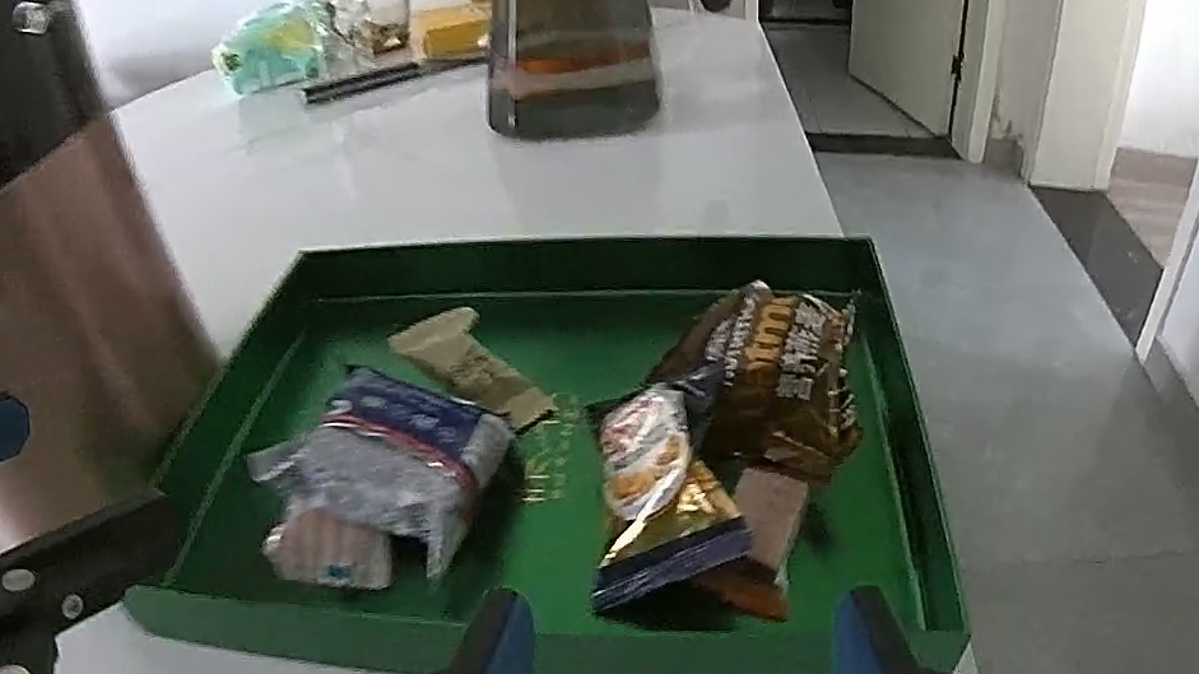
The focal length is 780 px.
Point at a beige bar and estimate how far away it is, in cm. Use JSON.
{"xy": [469, 365], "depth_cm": 31.1}
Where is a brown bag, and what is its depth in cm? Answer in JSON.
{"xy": [784, 365], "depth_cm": 28.4}
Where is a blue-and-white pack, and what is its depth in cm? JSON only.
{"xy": [402, 469], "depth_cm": 24.5}
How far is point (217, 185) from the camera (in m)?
0.536
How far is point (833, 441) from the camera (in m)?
0.275
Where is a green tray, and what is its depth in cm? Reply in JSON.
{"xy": [568, 654], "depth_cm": 22.3}
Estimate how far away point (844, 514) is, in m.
0.284
